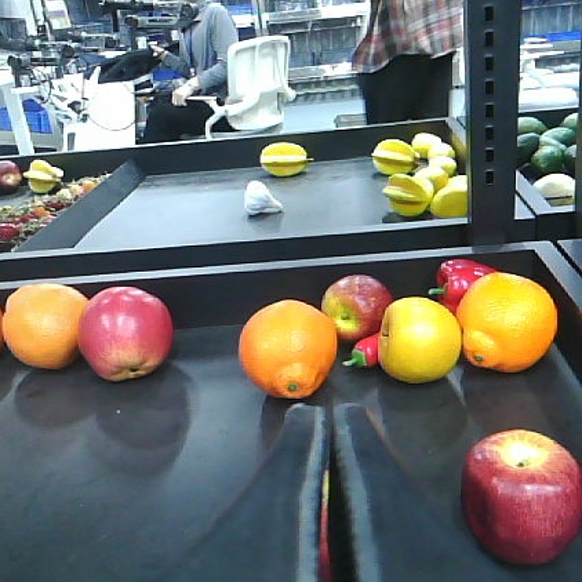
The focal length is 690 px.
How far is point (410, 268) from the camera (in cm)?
80.9
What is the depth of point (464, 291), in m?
0.742
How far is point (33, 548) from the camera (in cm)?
51.1
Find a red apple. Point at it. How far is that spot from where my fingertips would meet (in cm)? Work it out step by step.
Where the fingertips would meet: pixel (331, 458), depth: about 12.0 cm
Red apple: pixel (524, 493), depth: about 43.0 cm
Ahead = object depth - fingertip depth = 43.0 - 12.0 = 31.0 cm
Right of the fingertips: about 12.1 cm
Down from the fingertips: about 9.8 cm
Total distance = sqrt(ahead^2 + right^2 + down^2) = sqrt(31.0^2 + 12.1^2 + 9.8^2) = 34.7 cm
